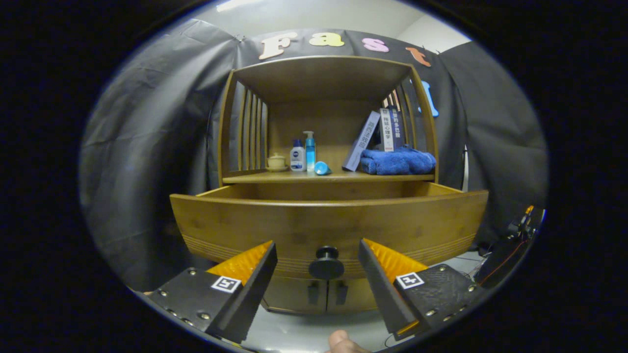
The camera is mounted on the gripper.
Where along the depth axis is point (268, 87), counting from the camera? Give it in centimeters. 47.8 centimeters
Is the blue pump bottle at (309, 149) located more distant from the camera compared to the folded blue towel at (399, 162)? Yes
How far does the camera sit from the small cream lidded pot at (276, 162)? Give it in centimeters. 59.2 centimeters
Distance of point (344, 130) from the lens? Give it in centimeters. 66.6 centimeters
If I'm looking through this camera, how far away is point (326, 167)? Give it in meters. 0.368 meters
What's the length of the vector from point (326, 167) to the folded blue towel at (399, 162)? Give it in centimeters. 16.6 centimeters
